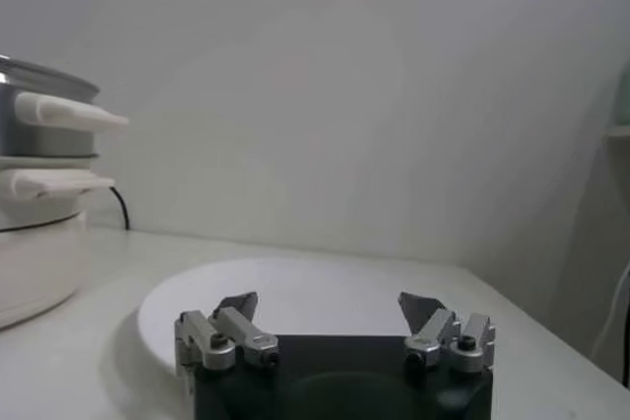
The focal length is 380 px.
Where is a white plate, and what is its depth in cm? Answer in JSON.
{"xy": [332, 297], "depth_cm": 45.1}
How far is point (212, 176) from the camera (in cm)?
68.0
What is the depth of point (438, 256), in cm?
72.5
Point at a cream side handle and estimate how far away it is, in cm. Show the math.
Position in the image: (42, 110)
Opposite edges: (15, 106), (127, 123)
Apparent size = √((127 − 15)² + (123 − 106)²) = 113 px
Physical size ≈ 9.1 cm
Depth = focal length × physical size / apparent size = 380 × 9.1 / 113 = 30.6 cm
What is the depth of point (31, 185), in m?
0.282
